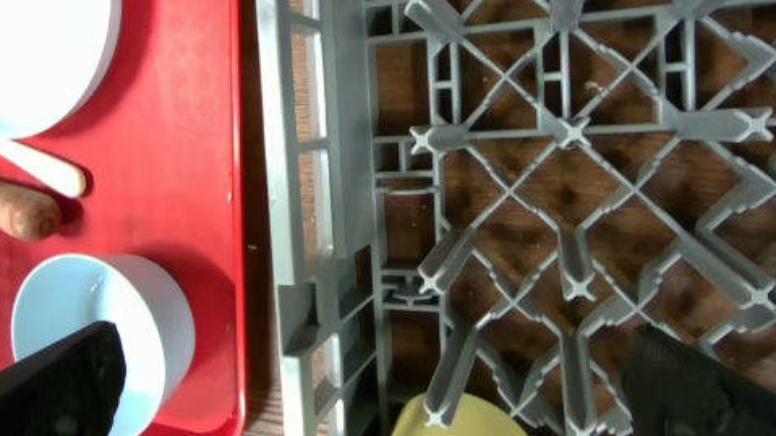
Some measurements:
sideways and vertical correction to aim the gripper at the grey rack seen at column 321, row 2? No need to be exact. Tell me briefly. The move is 2 centimetres left and 4 centimetres up.
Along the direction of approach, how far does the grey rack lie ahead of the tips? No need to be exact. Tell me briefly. Roughly 17 centimetres.
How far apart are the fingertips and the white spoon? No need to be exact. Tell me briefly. I'd put it at 35 centimetres.
